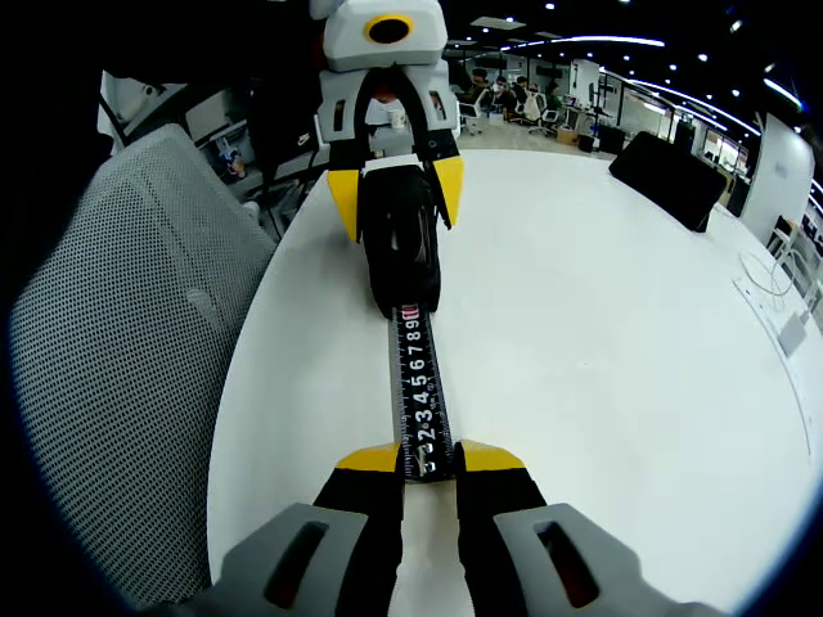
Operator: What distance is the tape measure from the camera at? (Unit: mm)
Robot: 121
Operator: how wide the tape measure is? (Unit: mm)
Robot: 23
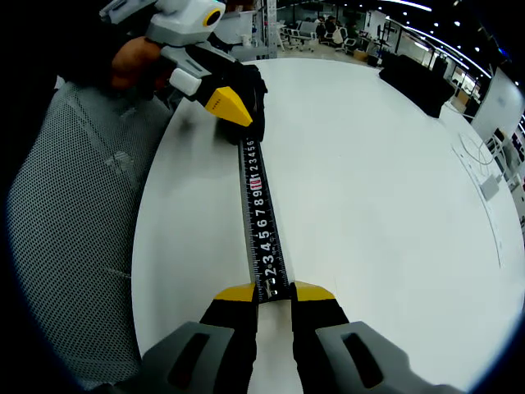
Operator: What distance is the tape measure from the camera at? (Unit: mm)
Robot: 129
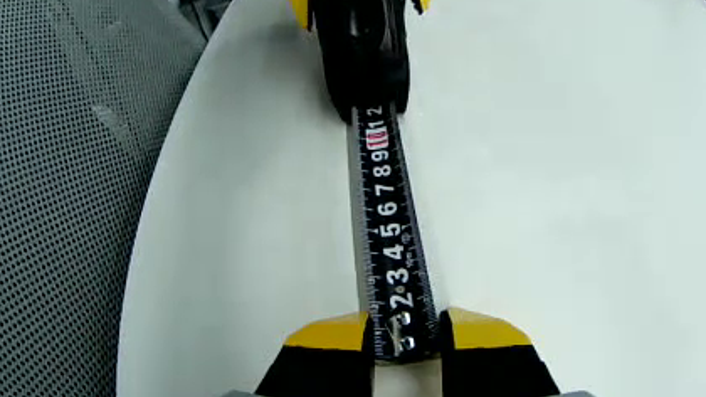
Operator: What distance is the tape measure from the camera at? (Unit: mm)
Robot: 127
